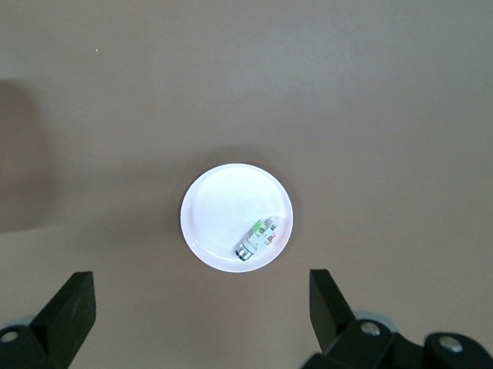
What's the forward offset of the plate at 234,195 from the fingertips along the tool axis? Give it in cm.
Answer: approx. 43.2 cm
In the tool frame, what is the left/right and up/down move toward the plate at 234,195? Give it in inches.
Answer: right 1.1 in / down 2.9 in
